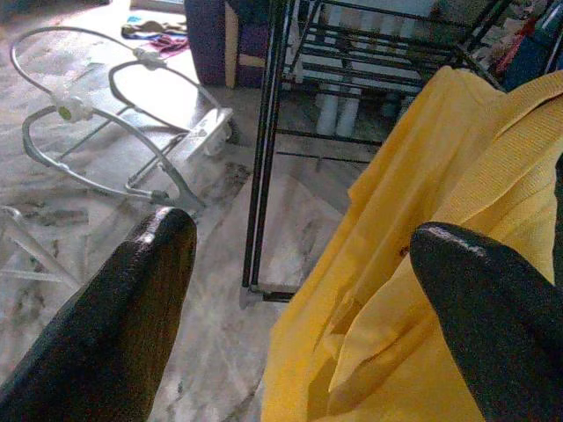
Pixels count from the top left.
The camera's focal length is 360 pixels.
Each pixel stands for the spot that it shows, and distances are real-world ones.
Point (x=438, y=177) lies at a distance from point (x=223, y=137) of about 0.922 metres.
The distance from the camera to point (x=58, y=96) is 0.901 metres.
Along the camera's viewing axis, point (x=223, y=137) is 1.109 metres out.
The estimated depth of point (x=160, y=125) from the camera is 1.355 metres.
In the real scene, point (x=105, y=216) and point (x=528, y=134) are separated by 1.064 metres, point to point.
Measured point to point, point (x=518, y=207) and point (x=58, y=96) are 1.045 metres apart.
